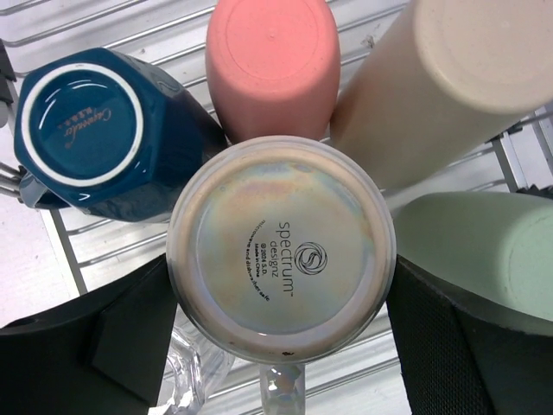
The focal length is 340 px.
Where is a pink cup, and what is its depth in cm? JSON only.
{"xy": [272, 60], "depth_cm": 13.5}
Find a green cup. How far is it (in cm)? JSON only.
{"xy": [475, 251], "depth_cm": 14.7}
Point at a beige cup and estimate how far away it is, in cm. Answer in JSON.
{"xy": [433, 78], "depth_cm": 11.6}
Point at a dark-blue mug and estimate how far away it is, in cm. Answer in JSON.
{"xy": [82, 121], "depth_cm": 12.7}
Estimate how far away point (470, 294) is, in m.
0.098
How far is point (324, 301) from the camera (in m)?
0.121
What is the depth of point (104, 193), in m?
0.130
